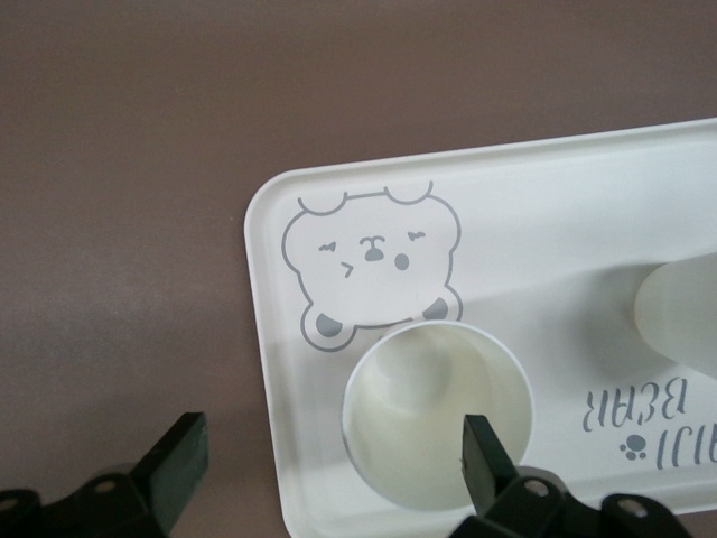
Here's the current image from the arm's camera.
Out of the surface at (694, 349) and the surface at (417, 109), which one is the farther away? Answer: surface at (417, 109)
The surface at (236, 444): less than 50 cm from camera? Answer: yes
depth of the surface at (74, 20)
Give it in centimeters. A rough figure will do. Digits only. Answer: 25
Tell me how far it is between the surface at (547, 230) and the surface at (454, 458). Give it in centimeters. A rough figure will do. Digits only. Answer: 14
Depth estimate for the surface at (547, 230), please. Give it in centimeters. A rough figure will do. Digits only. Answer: 25
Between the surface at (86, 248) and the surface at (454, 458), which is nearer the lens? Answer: surface at (454, 458)
